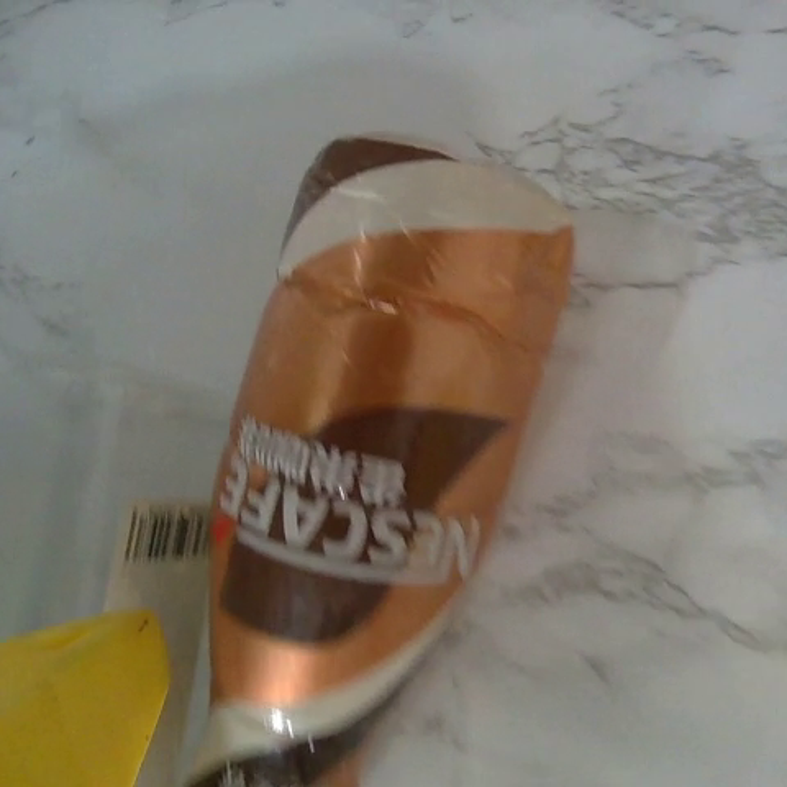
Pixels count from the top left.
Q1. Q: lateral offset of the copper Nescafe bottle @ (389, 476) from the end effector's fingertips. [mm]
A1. 16 mm left

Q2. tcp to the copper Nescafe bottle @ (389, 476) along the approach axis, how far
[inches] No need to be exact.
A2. approx. 1 in

